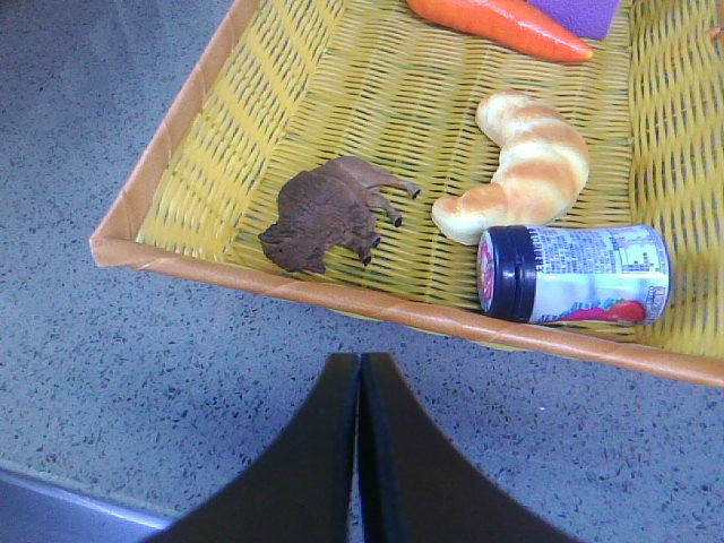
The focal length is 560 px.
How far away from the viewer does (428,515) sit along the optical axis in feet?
0.202

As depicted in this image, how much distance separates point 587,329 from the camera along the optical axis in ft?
0.907

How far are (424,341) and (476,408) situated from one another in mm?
42

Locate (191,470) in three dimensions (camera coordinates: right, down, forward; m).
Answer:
(-0.076, 0.097, 0.257)

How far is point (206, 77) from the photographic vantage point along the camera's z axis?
0.941 ft

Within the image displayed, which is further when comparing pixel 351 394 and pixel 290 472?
pixel 351 394

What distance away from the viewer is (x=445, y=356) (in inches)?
11.19

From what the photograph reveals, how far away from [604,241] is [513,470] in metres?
0.114

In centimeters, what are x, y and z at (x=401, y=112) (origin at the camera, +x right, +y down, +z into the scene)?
(2.8, -9.6, 36.5)

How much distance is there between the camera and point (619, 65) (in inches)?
15.40

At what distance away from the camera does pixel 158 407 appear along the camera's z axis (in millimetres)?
271

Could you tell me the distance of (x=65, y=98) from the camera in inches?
14.66

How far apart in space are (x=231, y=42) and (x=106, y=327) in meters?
0.165

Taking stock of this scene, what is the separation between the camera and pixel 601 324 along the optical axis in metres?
0.275

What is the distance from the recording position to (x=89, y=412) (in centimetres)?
26.9

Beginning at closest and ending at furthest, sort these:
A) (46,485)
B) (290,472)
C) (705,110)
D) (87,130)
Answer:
(290,472), (46,485), (705,110), (87,130)

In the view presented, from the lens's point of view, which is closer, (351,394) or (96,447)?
(351,394)

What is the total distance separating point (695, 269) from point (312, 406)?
0.248m

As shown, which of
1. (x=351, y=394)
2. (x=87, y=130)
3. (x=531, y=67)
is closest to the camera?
(x=351, y=394)

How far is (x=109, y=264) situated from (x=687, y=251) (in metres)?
0.269

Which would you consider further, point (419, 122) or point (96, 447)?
point (419, 122)

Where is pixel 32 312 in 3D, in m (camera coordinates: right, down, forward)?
(-0.172, 0.029, 0.296)

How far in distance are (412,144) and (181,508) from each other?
9.35 inches
